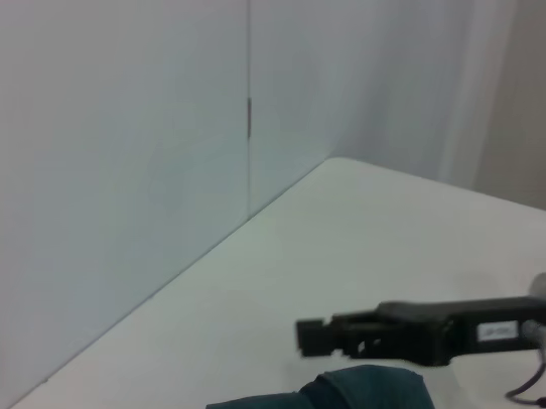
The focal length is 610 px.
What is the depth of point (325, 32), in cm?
69.2
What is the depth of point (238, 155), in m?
0.635
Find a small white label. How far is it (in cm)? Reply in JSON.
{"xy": [498, 330], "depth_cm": 38.9}
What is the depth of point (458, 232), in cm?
68.5
